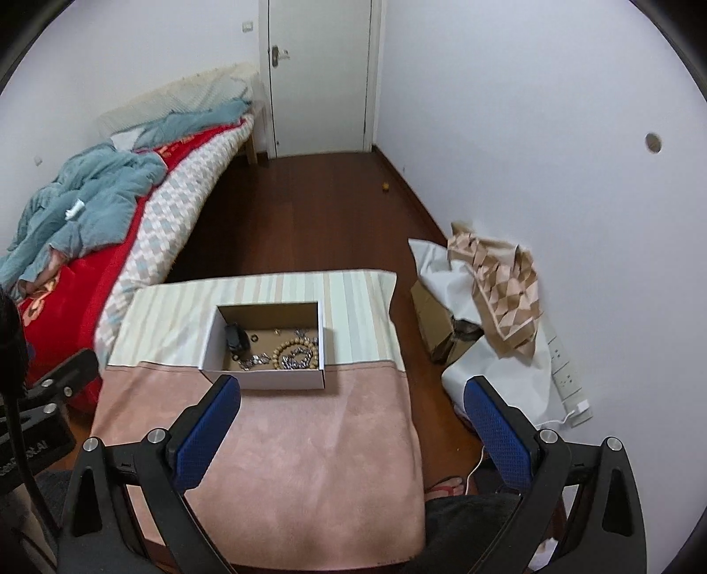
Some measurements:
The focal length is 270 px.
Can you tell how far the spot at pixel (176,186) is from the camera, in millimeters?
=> I'd estimate 795 mm.
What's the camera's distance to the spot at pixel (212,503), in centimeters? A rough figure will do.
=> Roughly 27 cm.
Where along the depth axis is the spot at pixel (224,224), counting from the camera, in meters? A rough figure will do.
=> The spot at pixel (224,224) sits about 1.44 m away.
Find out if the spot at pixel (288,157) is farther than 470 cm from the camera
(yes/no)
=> no
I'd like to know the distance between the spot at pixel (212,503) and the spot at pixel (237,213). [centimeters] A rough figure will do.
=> Around 158 cm.
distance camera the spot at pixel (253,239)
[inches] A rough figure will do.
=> I'd estimate 53 in.
